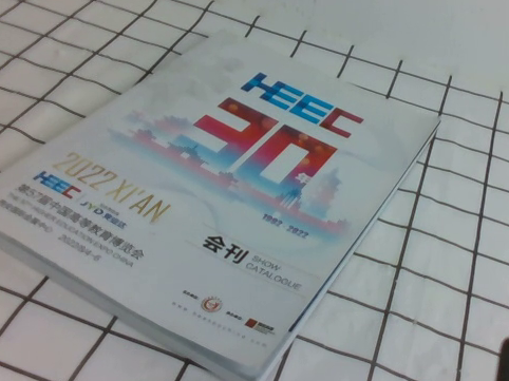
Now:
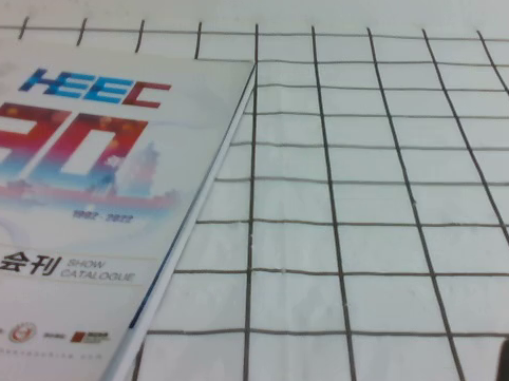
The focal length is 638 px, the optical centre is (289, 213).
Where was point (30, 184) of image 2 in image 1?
[235, 179]
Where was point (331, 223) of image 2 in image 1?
[466, 292]
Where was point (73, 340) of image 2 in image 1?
[247, 324]
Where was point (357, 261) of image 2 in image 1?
[480, 335]
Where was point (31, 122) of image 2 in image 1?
[245, 122]
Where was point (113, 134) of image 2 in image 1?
[307, 152]
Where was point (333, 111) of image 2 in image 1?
[496, 183]
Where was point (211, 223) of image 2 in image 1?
[366, 258]
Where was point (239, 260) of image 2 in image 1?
[380, 299]
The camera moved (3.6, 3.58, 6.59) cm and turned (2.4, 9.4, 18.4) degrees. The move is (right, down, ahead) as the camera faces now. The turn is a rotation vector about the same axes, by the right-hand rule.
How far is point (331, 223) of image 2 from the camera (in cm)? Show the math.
Match in image 1: (466, 292)
Lens distortion: small
Without the rotation = (466, 292) rotated by (-2.4, -9.4, -18.4) degrees = (379, 274)
Disparity in y = 274 - 223 = 51 px
Pixels from centre = 274 - 213 = 61 px
Depth = (focal length * move down - pixels from centre * move ahead) / disparity = (638 * 3.58 - 61 * 6.59) / 51 = (2284.04 - 401.99) / 51 = 1882.05 / 51 = 36.9 cm
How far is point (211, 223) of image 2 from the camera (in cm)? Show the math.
Match in image 1: (366, 258)
Lens distortion: small
Without the rotation = (366, 258) rotated by (-2.4, -9.4, -18.4) degrees = (277, 274)
Disparity in x = 277 - 211 = 66 px
Pixels from centre = 277 - 289 = -12 px
Depth = (focal length * move right - pixels from centre * move ahead) / disparity = (638 * 3.6 - (-12) * 6.59) / 66 = (2296.8 - (-79.08)) / 66 = 2375.88 / 66 = 36.0 cm
